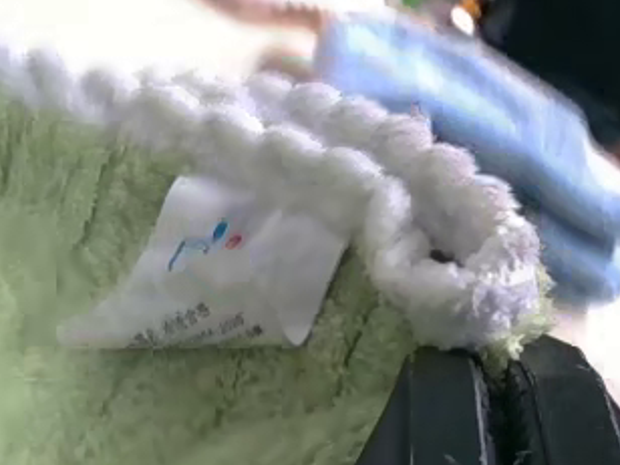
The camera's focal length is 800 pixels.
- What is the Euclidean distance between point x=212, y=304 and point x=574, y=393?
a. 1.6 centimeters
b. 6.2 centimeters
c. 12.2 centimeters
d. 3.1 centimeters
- b
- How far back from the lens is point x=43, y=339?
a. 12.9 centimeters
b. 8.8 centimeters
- a
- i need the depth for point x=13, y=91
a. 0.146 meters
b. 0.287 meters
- a
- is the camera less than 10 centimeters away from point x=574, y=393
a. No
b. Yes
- b
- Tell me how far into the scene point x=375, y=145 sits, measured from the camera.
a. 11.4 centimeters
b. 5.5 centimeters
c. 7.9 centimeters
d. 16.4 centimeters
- a
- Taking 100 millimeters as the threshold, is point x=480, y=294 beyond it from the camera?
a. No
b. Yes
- a
